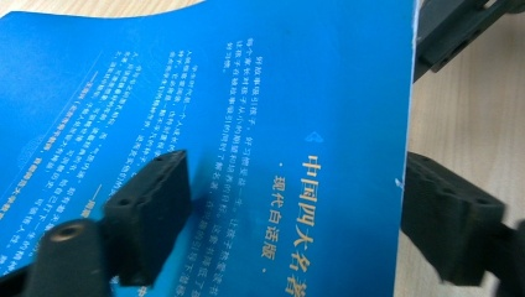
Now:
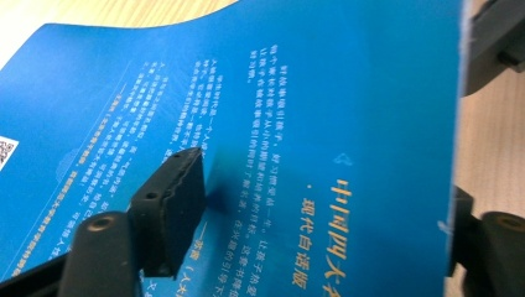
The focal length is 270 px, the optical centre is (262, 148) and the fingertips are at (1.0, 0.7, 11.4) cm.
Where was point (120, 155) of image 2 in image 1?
[89, 141]
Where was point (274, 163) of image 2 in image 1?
[247, 146]
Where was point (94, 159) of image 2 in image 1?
[61, 145]
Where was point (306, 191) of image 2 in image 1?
[277, 169]
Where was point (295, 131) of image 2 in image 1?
[268, 114]
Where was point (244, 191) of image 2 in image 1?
[216, 173]
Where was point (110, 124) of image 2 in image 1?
[79, 111]
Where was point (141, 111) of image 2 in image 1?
[113, 99]
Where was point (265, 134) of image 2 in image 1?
[239, 119]
